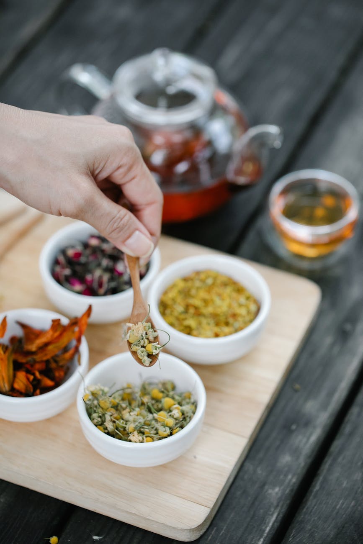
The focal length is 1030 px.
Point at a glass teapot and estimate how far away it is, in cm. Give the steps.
Location: (179, 128)
Edge pixels: (73, 65), (254, 182)
Size in the image = √((254 - 73)² + (182 - 65)²) = 216 px
Real size ≈ 16.3 cm
Distance from the camera = focal length · real size / size in the image = 1030 · 16.3 / 216 = 77.7 cm
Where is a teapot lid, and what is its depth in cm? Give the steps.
Location: (165, 88)
Edge pixels: (114, 88), (215, 88)
Size in the image = 215 - 114 = 101 px
Real size ≈ 7.6 cm
Distance from the camera = focal length · real size / size in the image = 1030 · 7.6 / 101 = 77.5 cm
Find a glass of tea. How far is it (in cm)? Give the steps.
Location: (312, 215)
Edge pixels: (288, 259), (335, 173)
Size in the image = √((335 - 288)² + (259 - 173)²) = 98 px
Real size ≈ 7.6 cm
Distance from the camera = focal length · real size / size in the image = 1030 · 7.6 / 98 = 79.9 cm
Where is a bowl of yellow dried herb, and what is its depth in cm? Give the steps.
Location: (141, 409)
Edge pixels: (78, 411), (205, 407)
Size in the image = √((205 - 78)² + (411 - 407)²) = 127 px
Real size ≈ 8.1 cm
Distance from the camera = focal length · real size / size in the image = 1030 · 8.1 / 127 = 65.7 cm
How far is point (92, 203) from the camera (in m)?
0.65
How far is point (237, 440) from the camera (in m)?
0.68
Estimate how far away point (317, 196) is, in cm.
81.3
